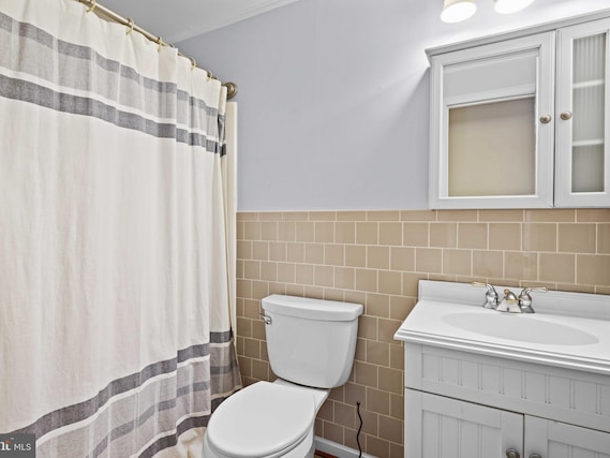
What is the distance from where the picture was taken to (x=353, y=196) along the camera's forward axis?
162cm

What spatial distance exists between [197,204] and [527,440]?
1.54 metres

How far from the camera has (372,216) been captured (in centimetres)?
157

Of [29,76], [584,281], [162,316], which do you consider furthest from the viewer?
[162,316]

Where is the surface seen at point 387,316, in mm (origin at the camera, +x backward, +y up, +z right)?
(-1535, -409, 383)

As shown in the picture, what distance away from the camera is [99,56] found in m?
1.23

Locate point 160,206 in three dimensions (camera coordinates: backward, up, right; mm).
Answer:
(-1485, 101, -652)

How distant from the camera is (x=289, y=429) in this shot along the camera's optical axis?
3.79 ft

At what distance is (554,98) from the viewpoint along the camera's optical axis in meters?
1.20

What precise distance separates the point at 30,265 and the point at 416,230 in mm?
1435

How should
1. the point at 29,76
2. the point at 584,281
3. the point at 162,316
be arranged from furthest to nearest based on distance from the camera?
1. the point at 162,316
2. the point at 584,281
3. the point at 29,76

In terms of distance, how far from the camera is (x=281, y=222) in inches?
71.1

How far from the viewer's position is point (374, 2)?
5.11ft

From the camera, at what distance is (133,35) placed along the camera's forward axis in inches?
53.5

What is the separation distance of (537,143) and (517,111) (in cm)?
16

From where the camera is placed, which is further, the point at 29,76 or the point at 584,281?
the point at 584,281

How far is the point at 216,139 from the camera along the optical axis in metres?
1.79

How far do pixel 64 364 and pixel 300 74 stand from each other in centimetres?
162

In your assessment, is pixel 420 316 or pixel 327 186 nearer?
pixel 420 316

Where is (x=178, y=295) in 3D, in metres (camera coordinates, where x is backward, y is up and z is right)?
(-1.55, -0.31, -0.59)

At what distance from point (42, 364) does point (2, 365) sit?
0.11m

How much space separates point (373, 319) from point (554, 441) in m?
0.77

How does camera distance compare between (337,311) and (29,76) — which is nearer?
(29,76)
